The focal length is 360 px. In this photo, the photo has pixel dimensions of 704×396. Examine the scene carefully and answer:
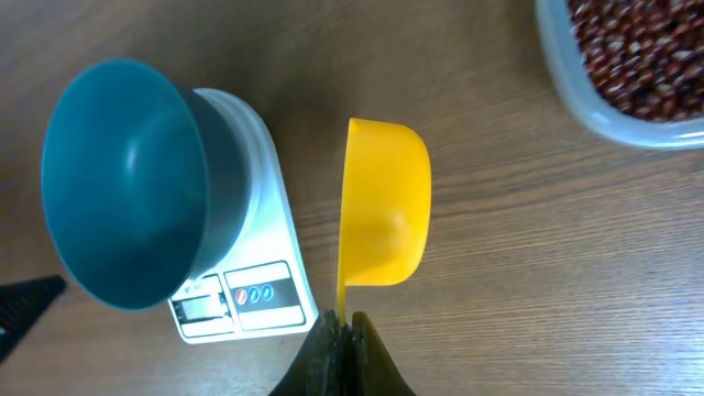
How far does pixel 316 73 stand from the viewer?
29.3 cm

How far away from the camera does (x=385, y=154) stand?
11.2 cm

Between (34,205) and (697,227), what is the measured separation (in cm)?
67.0

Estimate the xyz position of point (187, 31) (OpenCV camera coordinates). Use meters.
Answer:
(-0.159, -0.163, 0.348)

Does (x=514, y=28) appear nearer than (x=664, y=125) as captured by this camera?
No

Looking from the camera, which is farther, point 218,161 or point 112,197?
point 112,197

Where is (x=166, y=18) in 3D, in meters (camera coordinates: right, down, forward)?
(-0.185, -0.182, 0.359)

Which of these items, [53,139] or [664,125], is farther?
[53,139]

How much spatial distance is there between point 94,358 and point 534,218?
50.7 centimetres

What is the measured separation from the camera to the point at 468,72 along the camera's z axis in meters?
0.246

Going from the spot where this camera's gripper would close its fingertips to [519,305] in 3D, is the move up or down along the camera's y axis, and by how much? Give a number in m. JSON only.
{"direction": "down", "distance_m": 0.037}

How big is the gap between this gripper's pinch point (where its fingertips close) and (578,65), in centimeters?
15.3

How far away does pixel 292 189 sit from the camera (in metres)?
0.306

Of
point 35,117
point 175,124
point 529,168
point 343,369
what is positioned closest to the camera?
point 343,369

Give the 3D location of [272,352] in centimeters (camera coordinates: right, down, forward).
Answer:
(-6.9, 14.0, 32.2)

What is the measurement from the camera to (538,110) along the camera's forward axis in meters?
0.229

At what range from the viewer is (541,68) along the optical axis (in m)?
0.228

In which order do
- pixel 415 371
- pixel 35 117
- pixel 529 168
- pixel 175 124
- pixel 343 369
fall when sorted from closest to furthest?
1. pixel 343 369
2. pixel 529 168
3. pixel 415 371
4. pixel 175 124
5. pixel 35 117

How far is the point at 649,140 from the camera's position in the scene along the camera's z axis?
0.149m

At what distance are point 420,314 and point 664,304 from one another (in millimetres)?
146

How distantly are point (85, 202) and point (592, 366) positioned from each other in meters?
0.393

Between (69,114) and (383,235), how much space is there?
11.14 inches

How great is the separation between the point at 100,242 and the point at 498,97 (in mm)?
329

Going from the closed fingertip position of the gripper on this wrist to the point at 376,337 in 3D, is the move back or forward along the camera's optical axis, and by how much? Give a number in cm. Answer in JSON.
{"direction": "back", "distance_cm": 2.0}

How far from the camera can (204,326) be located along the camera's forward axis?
0.331 meters

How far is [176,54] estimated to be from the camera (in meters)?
0.355

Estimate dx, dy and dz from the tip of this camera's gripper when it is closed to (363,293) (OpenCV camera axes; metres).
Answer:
(0.012, 0.041, 0.189)
